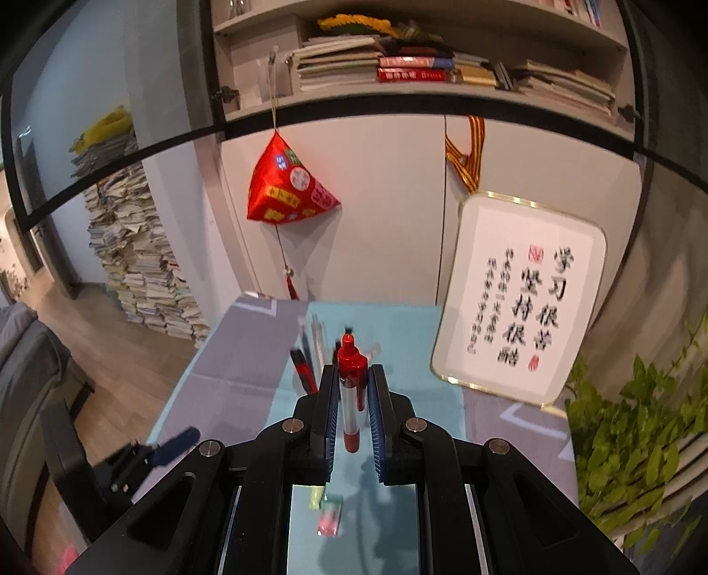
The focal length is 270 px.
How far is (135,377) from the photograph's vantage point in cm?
101.4

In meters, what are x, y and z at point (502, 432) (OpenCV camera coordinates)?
(0.186, 0.161, 0.271)

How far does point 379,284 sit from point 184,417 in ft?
1.785

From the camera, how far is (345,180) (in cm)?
54.5

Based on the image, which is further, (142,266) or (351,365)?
(142,266)

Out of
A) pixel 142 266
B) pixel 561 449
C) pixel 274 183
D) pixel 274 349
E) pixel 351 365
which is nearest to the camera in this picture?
pixel 351 365

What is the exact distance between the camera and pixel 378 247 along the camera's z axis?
63.8 centimetres

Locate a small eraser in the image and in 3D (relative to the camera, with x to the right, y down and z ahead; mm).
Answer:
[330, 515], at (-22, 220, 217)

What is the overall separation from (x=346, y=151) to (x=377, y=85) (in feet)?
0.531

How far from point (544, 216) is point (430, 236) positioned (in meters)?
0.353

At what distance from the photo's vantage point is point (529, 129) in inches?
14.70

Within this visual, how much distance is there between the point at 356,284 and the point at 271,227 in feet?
0.886

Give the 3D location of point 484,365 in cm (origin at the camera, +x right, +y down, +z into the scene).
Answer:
(17.0, 8.1, 31.4)

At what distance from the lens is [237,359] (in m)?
0.407

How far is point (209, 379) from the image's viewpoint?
0.377 metres

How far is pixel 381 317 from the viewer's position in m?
0.456

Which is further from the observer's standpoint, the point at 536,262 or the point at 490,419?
the point at 490,419

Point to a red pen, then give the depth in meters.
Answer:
[351,389], 0.119 meters

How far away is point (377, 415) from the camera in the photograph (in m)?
0.086
